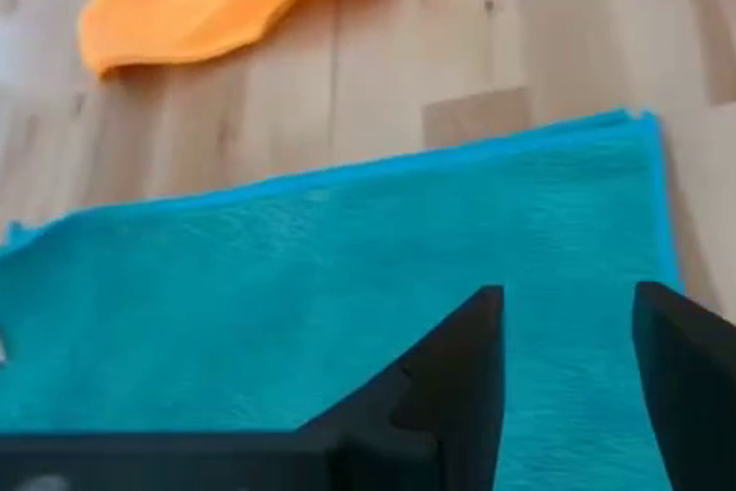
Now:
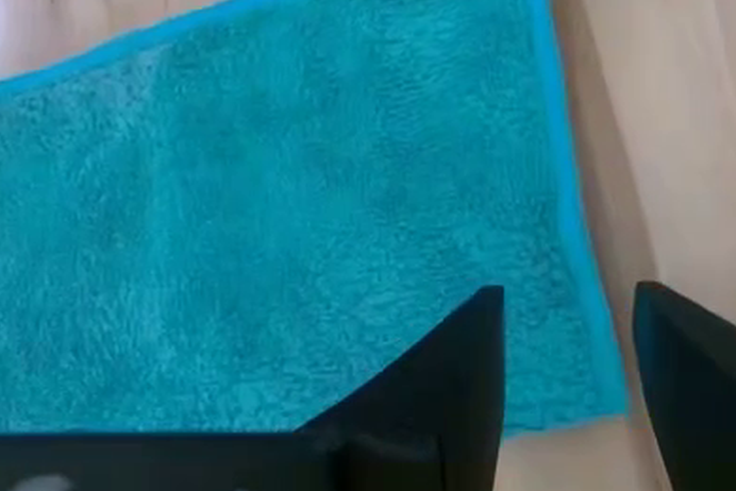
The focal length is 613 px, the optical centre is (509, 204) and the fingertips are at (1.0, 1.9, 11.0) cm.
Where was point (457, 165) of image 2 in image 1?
[590, 311]
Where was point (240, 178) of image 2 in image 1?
[393, 303]
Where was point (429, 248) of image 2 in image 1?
[565, 375]
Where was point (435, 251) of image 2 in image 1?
[570, 378]
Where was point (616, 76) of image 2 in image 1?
[711, 254]
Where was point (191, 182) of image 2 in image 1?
[347, 302]
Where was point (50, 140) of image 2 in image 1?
[210, 254]
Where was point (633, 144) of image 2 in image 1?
[727, 307]
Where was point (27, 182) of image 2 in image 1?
[182, 287]
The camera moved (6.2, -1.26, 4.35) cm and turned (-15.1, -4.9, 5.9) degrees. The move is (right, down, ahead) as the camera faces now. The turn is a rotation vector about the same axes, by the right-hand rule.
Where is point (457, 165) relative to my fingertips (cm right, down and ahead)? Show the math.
In image 1: (590, 311)
Lens distortion: small
Corrected for the turn = (590, 311) rotated by (15.1, 4.9, -5.9) degrees = (646, 137)
Shift in x = 646 - 457 = 189 px
Pixels from centre = 646 - 509 = 137 px
Depth = (focal length * move right - pixels from centre * move ahead) / shift = (613 * 6.2 - 137 * 4.35) / 189 = (3800.6 - 595.95) / 189 = 3204.65 / 189 = 17.0 cm
Right of the camera = (x - centre x) * depth / focal length = (457 - 509) * 17.0 / 613 = -1.4 cm
Down from the camera = (y - centre y) * depth / focal length = (165 - 204) * 17.0 / 613 = -1.1 cm
From the fingertips = (right, down, depth) - fingertips = (-1.4, -1.1, 17.0) - (1.0, 1.9, 11.0) = (-2.4, -3.0, 6.0) cm
Is that point where the fingertips would close? no
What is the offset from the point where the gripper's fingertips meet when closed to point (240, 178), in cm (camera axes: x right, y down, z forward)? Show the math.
In image 1: (393, 303)
Lens distortion: small
Corrected for the turn = (393, 303) rotated by (15.1, 4.9, -5.9) degrees = (450, 149)
Shift in x = 450 - 240 = 210 px
Pixels from centre = 450 - 509 = -59 px
Depth = (focal length * move right - pixels from centre * move ahead) / shift = (613 * 6.2 - (-59) * 4.35) / 210 = (3800.6 - (-256.65)) / 210 = 4057.25 / 210 = 19.3 cm
Right of the camera = (x - centre x) * depth / focal length = (240 - 509) * 19.3 / 613 = -8.5 cm
Down from the camera = (y - centre y) * depth / focal length = (178 - 204) * 19.3 / 613 = -0.8 cm
From the fingertips = (right, down, depth) - fingertips = (-8.5, -0.8, 19.3) - (1.0, 1.9, 11.0) = (-9.5, -2.7, 8.3) cm
Is that point where the fingertips would close? no
